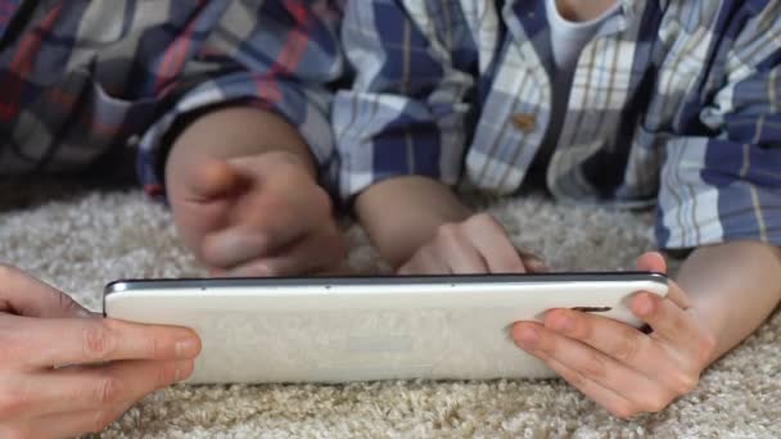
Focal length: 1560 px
Report the depth value at the white tablet at (x=370, y=322).
~689 millimetres
Give me the longest visible dimension of the white tablet at (x=370, y=322).
~245 millimetres
